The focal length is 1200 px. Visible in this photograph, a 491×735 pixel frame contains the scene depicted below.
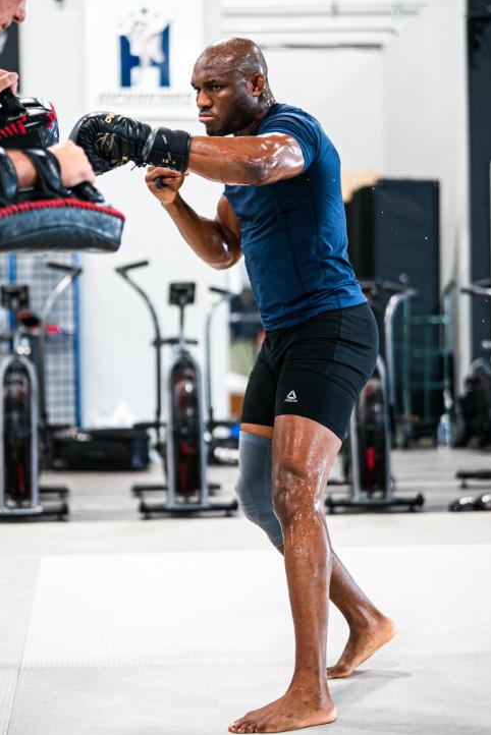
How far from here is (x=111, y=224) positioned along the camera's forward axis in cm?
227

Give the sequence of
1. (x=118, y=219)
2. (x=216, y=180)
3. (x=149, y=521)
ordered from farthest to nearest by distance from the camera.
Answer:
(x=149, y=521) > (x=216, y=180) > (x=118, y=219)

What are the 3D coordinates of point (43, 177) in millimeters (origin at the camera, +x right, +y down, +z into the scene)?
(-368, -346, 2174)

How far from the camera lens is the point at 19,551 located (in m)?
5.51

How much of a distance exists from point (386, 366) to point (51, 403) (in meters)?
3.36

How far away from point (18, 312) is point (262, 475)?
13.1 ft

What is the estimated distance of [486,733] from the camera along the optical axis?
2.85 m

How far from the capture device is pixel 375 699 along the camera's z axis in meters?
3.14

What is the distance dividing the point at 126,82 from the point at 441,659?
7081 millimetres

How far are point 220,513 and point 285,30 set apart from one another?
778 cm

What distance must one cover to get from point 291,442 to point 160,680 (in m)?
0.84

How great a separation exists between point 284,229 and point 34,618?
1.79 m

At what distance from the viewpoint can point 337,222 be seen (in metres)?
3.13

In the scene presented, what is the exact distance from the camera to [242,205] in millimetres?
3132

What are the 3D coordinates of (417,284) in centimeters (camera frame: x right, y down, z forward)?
(161, -78, 1131)

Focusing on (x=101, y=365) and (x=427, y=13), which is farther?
(x=427, y=13)

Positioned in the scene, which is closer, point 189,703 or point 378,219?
point 189,703

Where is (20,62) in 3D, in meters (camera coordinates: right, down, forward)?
(-1.87, -2.54, 9.88)

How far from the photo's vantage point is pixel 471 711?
9.94 ft

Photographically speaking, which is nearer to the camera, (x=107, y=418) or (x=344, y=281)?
(x=344, y=281)

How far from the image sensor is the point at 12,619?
4105 mm

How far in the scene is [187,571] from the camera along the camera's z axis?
16.2 feet

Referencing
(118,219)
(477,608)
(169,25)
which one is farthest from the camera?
(169,25)
